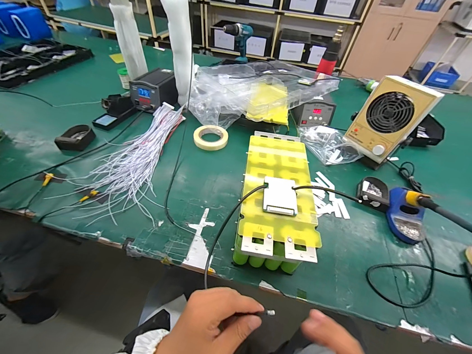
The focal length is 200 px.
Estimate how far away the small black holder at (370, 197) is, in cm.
58.2
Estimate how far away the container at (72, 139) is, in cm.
66.6
